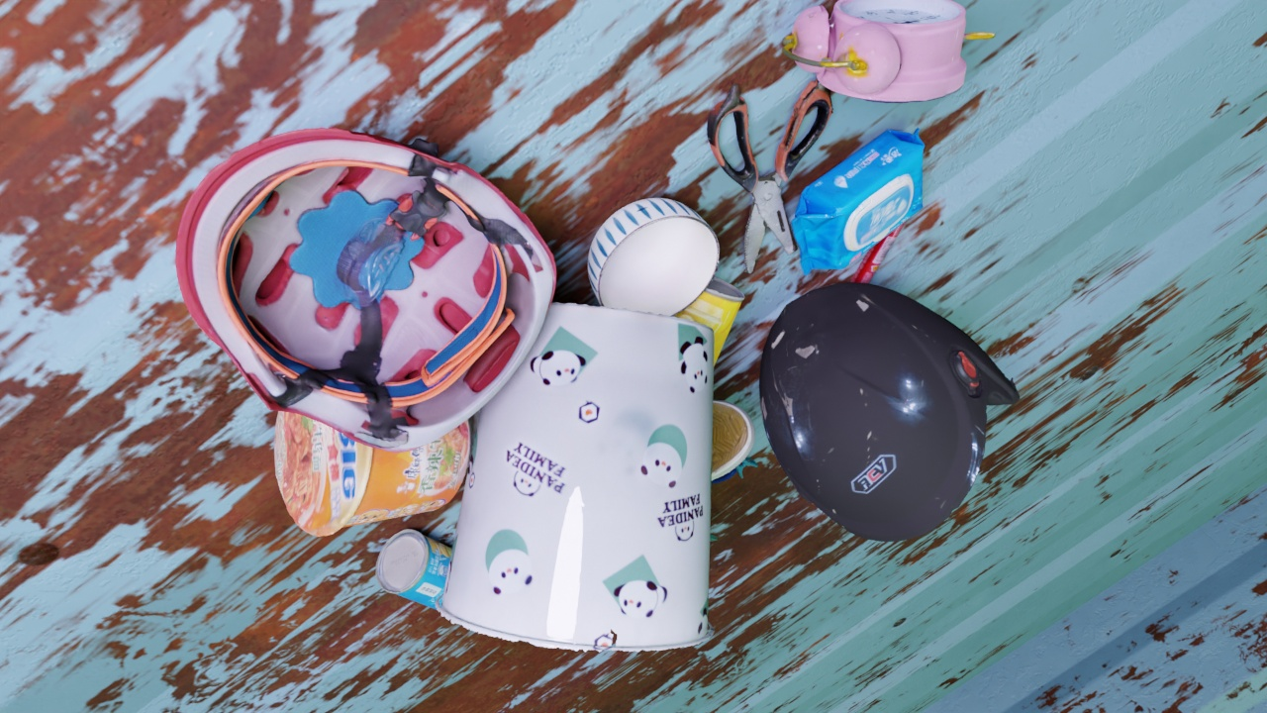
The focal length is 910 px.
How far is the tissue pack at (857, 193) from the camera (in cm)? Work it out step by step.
Edge pixels: (795, 240), (924, 146)
Physical span: about 15.4 cm
Span in pixels = sqrt((924 - 795)^2 + (240 - 146)^2) = 160 px
Distance = focal length * physical span / span in pixels = 910 * 15.4 / 160 = 87.6 cm
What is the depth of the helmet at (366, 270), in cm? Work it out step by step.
Edge pixels: (179, 287), (555, 287)
Physical span: about 26.8 cm
Span in pixels = 555 - 179 = 376 px
Distance = focal length * physical span / span in pixels = 910 * 26.8 / 376 = 64.9 cm
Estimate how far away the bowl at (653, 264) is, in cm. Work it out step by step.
Edge pixels: (587, 256), (719, 256)
Physical span: about 11.6 cm
Span in pixels = 719 - 587 = 132 px
Distance = focal length * physical span / span in pixels = 910 * 11.6 / 132 = 80.0 cm
